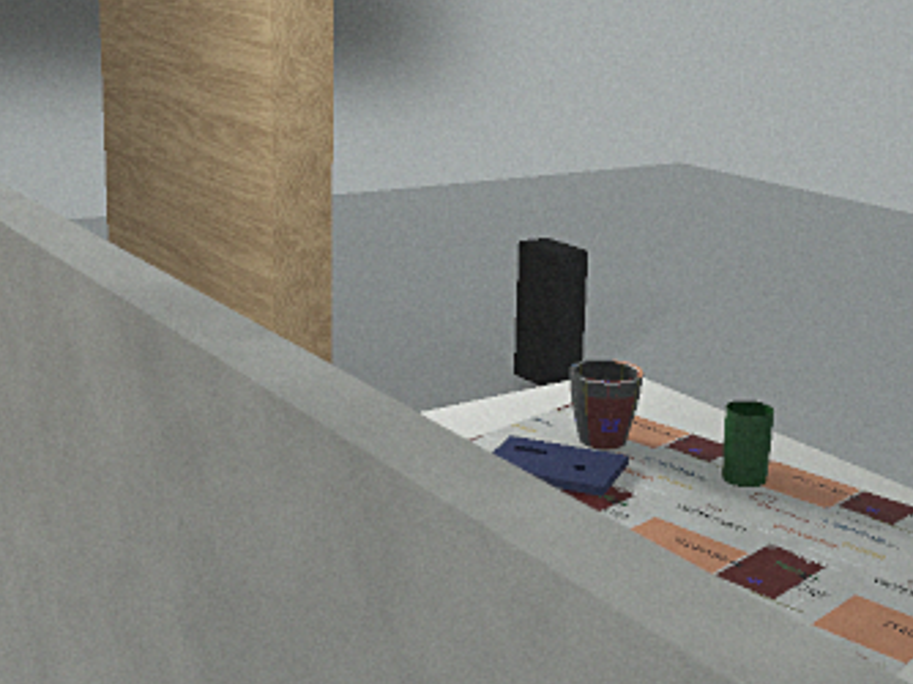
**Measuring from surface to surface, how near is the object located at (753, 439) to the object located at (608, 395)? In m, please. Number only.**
0.084

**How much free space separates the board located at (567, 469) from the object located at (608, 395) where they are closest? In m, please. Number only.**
0.019

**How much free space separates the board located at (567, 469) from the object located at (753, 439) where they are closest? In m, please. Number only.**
0.078

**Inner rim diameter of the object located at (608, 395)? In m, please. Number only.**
0.057

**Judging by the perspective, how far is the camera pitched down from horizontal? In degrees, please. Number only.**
17

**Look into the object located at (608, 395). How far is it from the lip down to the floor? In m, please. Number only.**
0.063

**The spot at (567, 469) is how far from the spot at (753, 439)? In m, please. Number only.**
0.153

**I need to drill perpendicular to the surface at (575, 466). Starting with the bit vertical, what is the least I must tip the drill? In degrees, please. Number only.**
0

